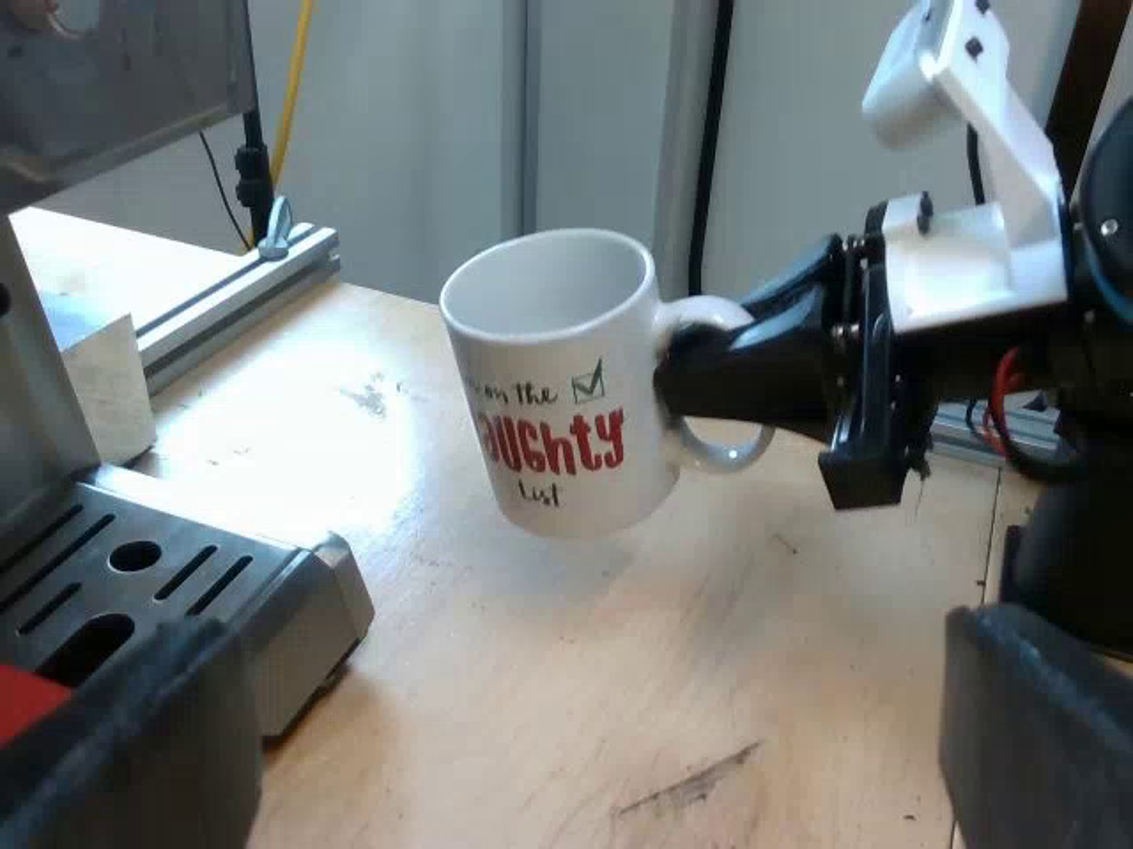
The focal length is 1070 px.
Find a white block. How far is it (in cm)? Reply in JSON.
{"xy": [98, 381], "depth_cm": 51.6}
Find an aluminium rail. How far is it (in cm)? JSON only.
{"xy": [239, 283], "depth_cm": 67.2}
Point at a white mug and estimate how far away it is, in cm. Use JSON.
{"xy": [558, 381], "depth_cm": 37.0}
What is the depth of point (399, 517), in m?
0.532
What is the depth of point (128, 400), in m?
0.540
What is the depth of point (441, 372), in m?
0.653
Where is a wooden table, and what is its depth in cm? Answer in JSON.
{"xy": [531, 708], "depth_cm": 43.4}
